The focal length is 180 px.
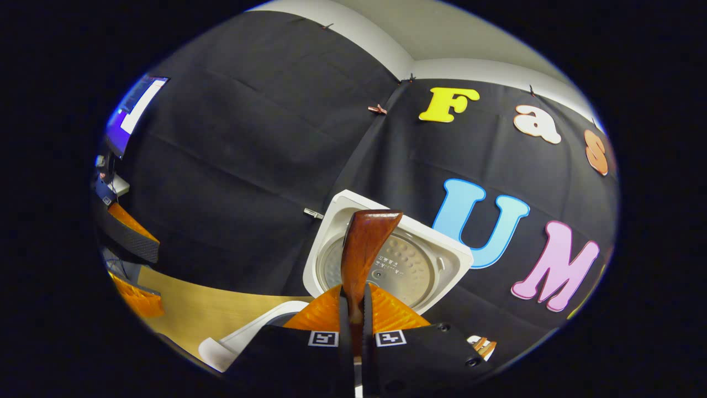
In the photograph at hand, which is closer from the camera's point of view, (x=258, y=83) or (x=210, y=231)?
(x=258, y=83)

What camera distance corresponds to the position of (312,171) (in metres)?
0.86

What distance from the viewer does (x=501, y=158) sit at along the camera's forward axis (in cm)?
50.5

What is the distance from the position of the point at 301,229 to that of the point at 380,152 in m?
0.56

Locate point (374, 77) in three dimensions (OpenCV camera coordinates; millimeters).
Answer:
(128, -882, 831)

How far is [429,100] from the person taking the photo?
2.312 feet

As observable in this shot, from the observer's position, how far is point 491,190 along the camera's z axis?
51.1cm

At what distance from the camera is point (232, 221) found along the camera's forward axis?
0.69 metres

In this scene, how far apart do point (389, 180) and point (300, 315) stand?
681mm

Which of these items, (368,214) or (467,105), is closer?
(368,214)

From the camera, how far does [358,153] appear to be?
2.670 ft

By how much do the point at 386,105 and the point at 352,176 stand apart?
49.7 centimetres

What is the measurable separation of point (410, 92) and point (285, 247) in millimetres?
1184

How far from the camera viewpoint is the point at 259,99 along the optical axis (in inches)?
22.17

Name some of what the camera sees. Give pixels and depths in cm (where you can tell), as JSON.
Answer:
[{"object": "spoon handle", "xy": [362, 249], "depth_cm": 10.4}, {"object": "lid", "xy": [403, 265]}, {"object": "wooden table", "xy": [210, 309]}, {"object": "monitor", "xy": [135, 108]}]

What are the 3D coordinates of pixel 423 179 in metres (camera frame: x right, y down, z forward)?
(0.271, -0.102, 0.652)

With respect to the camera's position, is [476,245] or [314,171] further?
[314,171]

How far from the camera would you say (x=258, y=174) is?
2.329 ft
